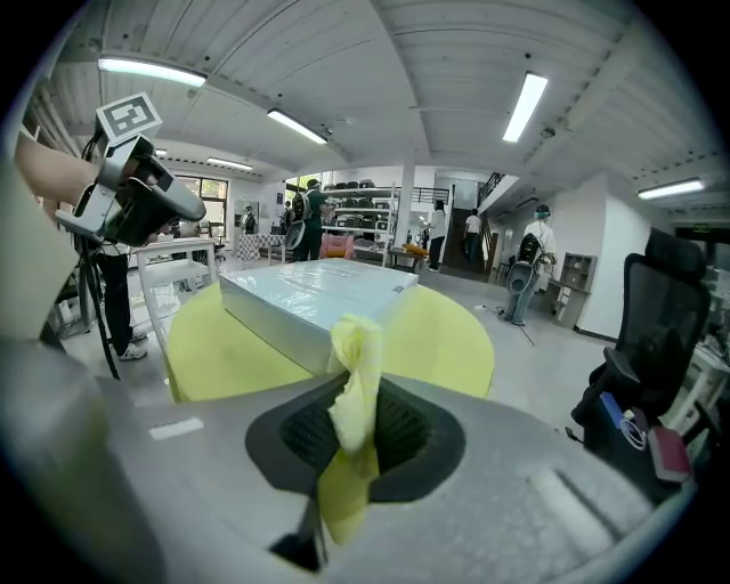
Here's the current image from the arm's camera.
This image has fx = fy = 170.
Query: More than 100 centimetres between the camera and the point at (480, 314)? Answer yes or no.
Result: Yes
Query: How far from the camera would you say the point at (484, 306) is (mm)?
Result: About 2526 millimetres
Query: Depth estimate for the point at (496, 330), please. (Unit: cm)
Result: About 181.8 centimetres
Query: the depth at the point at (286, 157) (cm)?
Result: About 359.0 centimetres
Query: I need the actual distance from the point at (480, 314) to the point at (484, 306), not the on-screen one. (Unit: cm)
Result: About 41.4 centimetres
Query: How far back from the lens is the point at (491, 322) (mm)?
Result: About 2015 millimetres
